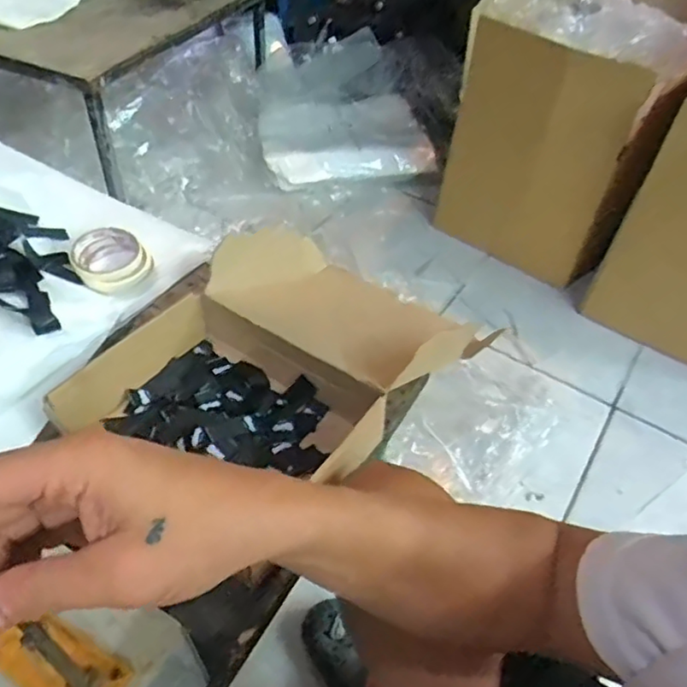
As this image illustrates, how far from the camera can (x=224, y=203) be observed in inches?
61.14

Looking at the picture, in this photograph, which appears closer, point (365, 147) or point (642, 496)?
point (642, 496)

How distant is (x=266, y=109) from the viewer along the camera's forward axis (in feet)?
5.568

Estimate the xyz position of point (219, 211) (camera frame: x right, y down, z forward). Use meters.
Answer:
(-0.314, -0.333, 1.551)

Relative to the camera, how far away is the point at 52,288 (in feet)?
2.304

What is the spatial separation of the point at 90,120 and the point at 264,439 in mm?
968

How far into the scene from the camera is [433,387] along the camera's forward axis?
1102mm

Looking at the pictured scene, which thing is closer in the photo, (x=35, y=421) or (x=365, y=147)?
(x=35, y=421)

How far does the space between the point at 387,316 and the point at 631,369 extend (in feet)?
1.977

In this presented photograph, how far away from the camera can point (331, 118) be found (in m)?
1.706

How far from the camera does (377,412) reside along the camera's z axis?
62.0 centimetres

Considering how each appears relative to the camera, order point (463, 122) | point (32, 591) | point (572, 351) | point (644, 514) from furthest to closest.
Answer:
point (463, 122), point (572, 351), point (644, 514), point (32, 591)

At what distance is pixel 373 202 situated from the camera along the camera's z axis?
1.533m

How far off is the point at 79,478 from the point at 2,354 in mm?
437

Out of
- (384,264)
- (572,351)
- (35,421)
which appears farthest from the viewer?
(384,264)

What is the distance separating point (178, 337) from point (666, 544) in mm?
540

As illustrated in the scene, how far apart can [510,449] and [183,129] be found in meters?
1.103

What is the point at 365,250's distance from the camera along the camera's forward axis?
1.529 m

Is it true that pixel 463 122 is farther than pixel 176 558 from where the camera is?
Yes

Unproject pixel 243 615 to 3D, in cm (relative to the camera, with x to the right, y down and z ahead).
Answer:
(-8.3, 22.8, 51.4)

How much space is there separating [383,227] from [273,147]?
14.15 inches

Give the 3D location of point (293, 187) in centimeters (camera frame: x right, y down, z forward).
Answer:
(-12.7, -39.6, 156.1)

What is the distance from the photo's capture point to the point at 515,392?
3.936 ft
